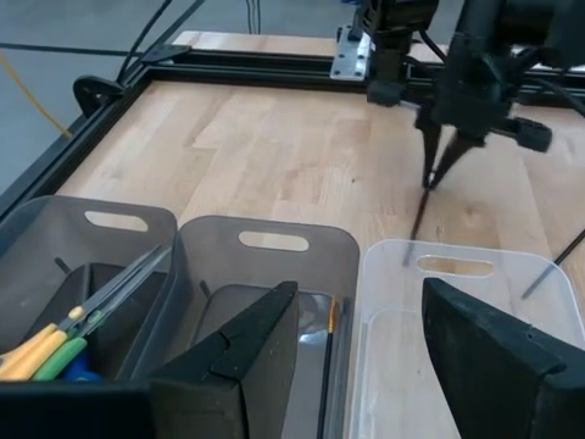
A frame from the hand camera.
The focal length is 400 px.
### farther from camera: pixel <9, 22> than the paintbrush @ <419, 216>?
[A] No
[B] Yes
B

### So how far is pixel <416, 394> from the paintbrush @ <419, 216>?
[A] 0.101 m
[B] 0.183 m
B

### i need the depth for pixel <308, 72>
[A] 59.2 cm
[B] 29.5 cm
A

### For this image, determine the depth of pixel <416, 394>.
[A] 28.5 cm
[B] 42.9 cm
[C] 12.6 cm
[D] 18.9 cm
A

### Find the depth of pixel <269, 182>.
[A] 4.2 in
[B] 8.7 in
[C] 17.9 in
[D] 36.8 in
C

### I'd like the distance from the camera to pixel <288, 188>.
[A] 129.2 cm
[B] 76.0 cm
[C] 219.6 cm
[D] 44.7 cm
D

